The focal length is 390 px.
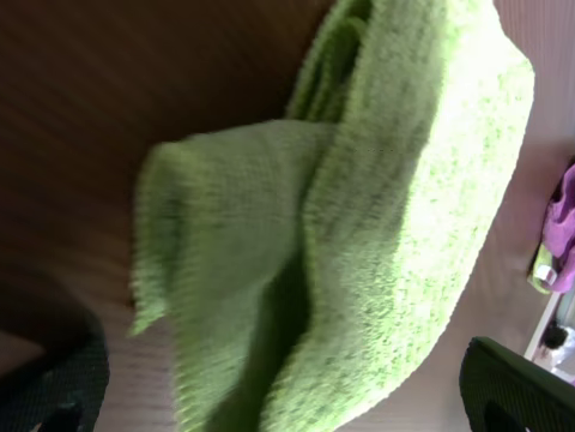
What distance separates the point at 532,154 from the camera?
0.36 metres

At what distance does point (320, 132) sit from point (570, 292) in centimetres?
145.2

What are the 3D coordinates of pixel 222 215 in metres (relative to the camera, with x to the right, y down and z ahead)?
(-0.012, 0.000, 0.071)

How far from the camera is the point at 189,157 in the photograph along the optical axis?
0.07m

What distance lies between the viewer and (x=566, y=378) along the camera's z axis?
1222 mm

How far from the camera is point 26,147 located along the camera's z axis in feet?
0.23

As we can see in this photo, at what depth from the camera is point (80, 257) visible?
0.282ft

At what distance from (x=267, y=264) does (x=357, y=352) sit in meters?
0.04

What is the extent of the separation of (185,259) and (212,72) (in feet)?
0.16

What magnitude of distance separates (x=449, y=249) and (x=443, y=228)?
0.01 meters

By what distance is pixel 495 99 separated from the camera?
14.3 centimetres

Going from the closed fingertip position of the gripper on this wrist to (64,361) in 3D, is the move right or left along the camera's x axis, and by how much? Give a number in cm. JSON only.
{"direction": "left", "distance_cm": 4.3}

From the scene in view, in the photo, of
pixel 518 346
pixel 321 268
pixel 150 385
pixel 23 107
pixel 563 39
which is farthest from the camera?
pixel 518 346

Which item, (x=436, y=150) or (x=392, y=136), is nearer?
(x=392, y=136)

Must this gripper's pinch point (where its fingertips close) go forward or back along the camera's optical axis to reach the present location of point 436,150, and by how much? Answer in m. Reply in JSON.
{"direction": "forward", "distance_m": 0.026}

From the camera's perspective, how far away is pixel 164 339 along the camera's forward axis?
0.11 metres

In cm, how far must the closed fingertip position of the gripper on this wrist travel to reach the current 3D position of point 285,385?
0.9

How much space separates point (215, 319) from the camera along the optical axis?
8.3 cm

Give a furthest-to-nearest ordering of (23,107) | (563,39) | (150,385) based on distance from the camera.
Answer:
1. (563,39)
2. (150,385)
3. (23,107)

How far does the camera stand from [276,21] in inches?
4.05

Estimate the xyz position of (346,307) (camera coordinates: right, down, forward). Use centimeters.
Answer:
(1.5, 2.3, 10.0)

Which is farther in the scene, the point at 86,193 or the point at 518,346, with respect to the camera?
the point at 518,346

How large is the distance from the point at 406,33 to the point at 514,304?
63.0 centimetres

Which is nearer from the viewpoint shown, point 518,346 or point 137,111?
point 137,111

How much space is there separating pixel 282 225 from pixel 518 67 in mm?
127

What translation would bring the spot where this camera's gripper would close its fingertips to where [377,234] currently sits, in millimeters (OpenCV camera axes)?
(27, -29, 11)

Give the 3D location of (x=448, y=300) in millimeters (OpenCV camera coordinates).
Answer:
(66, 35, 161)
